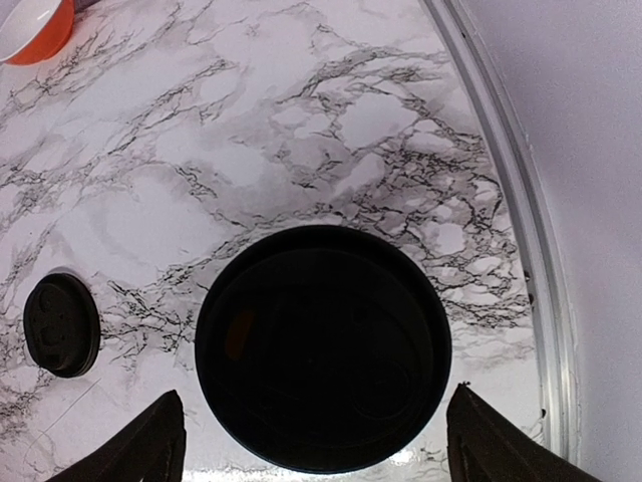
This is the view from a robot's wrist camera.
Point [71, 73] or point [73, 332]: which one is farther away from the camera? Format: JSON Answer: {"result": "point [71, 73]"}
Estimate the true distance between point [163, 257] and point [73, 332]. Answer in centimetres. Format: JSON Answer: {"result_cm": 9.8}
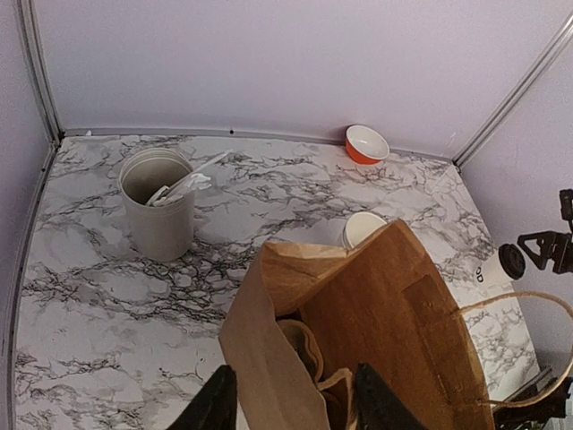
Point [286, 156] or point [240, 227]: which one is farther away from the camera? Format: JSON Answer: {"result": "point [286, 156]"}
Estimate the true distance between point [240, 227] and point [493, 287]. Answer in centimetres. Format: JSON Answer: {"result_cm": 64.4}
